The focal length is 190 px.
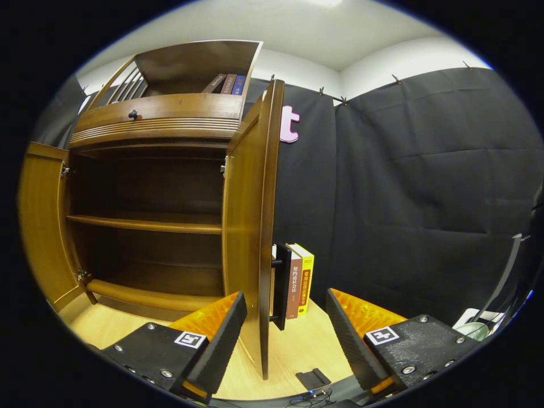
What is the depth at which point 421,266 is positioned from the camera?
22.84 inches

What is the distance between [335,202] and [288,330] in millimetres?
931

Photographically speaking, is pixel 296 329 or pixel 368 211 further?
pixel 368 211

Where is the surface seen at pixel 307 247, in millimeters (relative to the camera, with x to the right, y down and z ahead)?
(223, 313, 1100)

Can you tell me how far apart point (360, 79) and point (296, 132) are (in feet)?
3.705

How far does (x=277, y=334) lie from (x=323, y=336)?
0.152 meters

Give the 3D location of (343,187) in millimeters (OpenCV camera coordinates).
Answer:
(465, -121, 1104)

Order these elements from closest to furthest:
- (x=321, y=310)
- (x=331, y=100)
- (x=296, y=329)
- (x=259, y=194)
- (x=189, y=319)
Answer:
(x=189, y=319), (x=259, y=194), (x=296, y=329), (x=321, y=310), (x=331, y=100)

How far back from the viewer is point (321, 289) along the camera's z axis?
1.106 m

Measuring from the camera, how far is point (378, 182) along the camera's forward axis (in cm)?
87.4

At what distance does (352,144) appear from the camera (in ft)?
3.485

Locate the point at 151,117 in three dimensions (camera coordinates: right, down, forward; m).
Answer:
(-0.326, -0.261, 0.349)

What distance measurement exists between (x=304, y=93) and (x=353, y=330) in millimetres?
1471

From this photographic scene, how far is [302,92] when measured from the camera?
1.104 m

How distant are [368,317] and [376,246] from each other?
3.055ft

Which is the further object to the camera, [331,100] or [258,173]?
[331,100]

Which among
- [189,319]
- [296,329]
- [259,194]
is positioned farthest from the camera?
[296,329]

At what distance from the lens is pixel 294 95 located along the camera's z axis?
1.085 metres

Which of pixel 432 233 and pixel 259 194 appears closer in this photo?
pixel 259 194

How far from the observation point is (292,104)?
1.076 m

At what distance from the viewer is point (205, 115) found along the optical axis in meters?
0.392

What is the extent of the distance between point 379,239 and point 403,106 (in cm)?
88.7

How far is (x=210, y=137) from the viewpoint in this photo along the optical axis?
39.8 cm
